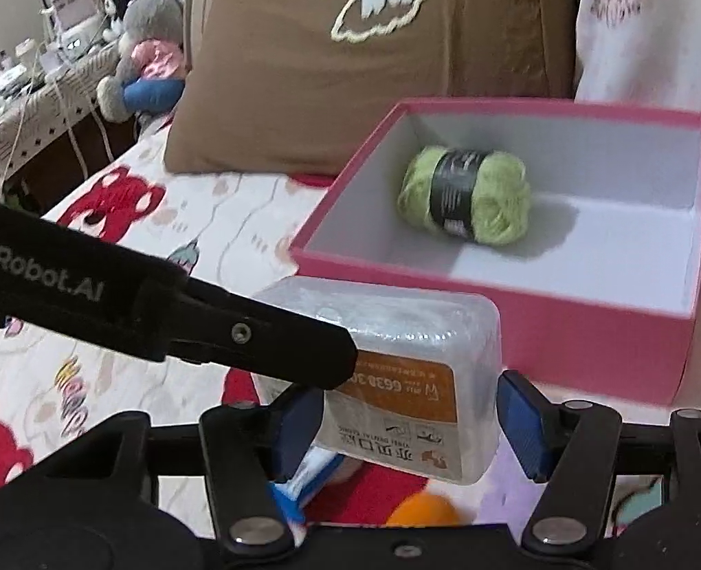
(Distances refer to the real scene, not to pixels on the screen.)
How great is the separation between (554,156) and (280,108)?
1.165ft

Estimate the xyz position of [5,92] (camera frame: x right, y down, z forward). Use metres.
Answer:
(-1.141, -0.599, 1.300)

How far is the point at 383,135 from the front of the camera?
0.46m

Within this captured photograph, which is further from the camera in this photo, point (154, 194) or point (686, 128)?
point (154, 194)

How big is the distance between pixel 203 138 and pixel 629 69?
1.932 feet

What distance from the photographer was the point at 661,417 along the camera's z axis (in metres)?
0.30

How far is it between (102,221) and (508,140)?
643 mm

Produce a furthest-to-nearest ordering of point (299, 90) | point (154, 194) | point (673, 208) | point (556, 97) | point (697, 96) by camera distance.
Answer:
point (154, 194) → point (299, 90) → point (556, 97) → point (673, 208) → point (697, 96)

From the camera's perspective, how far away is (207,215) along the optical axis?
68.2 cm

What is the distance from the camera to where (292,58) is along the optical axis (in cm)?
60.2

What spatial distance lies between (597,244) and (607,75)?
15.1cm

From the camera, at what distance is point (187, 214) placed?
2.308 ft

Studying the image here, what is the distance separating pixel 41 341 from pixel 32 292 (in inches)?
25.07

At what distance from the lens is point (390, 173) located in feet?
1.57

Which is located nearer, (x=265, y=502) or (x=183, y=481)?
(x=265, y=502)

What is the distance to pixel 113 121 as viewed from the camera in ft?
4.16

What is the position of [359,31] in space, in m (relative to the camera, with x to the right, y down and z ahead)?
(0.004, -0.284, 0.528)

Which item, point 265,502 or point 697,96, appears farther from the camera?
point 697,96

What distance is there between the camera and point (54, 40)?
1.32 metres

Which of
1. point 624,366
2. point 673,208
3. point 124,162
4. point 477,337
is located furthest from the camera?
point 124,162

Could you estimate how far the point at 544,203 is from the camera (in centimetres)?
46.6

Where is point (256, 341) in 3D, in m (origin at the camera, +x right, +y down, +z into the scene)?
(-0.021, 0.012, 0.112)

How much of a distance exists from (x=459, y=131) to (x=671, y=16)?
0.23 meters
